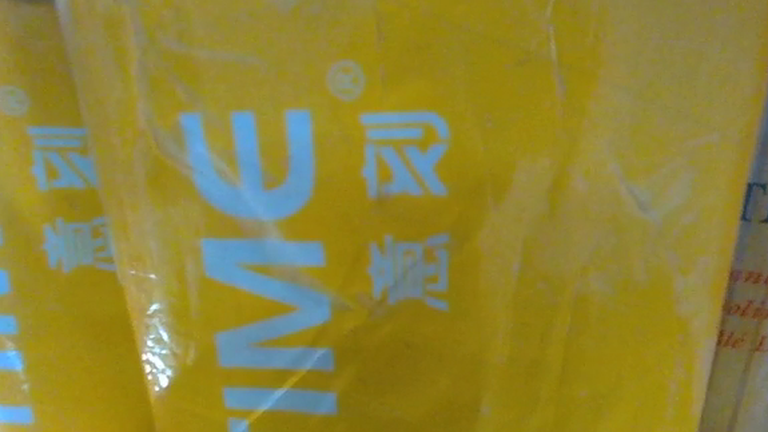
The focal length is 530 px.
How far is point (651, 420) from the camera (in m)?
0.069
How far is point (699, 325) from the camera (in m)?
0.066
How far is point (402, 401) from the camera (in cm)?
6.6
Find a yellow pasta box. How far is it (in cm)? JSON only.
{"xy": [422, 186], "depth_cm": 5.9}
